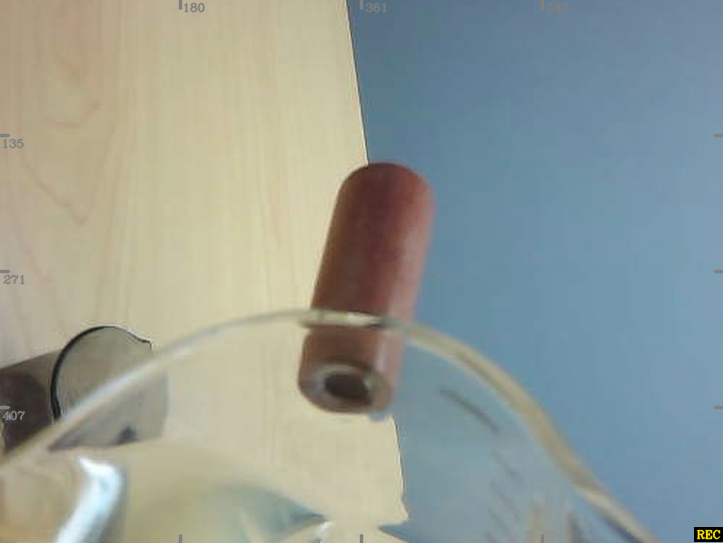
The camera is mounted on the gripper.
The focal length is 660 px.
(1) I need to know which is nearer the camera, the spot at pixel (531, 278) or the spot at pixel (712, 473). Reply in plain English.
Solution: The spot at pixel (712, 473) is closest.
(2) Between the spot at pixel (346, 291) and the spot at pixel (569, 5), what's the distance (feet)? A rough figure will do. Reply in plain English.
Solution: About 6 feet apart.
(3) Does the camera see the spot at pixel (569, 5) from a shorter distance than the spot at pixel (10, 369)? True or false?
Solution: False.
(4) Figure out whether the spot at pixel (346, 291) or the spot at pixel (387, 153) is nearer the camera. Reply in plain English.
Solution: It's the spot at pixel (346, 291).
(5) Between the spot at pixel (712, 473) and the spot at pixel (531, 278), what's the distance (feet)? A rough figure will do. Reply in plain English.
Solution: Roughly 2 feet in a straight line.
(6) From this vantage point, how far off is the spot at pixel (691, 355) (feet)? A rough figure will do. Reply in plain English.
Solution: Roughly 5 feet.
